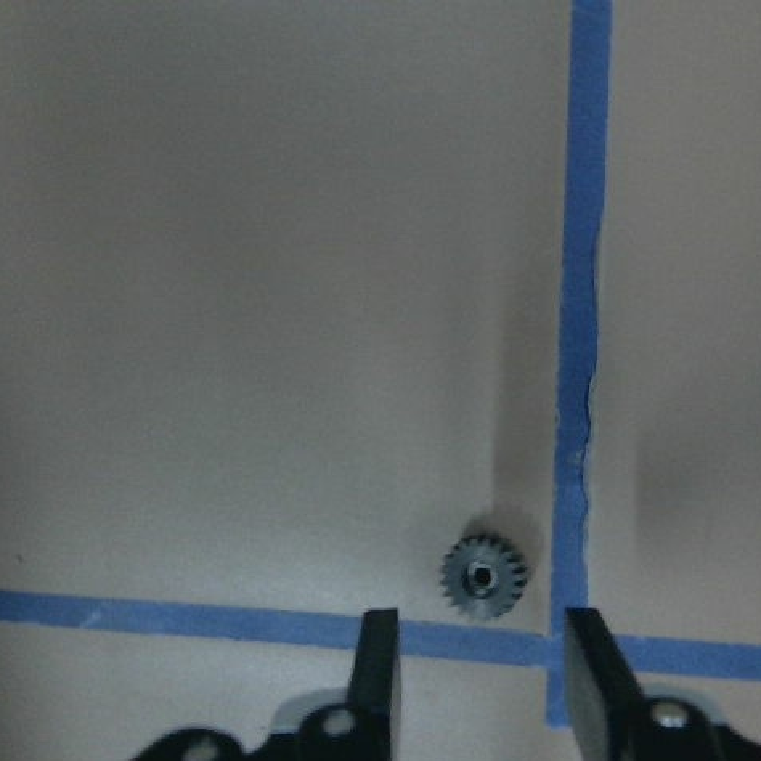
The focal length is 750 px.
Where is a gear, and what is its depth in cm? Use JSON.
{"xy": [484, 570], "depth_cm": 20.2}
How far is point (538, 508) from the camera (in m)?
0.201
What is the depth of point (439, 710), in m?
0.212
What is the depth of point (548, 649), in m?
0.205
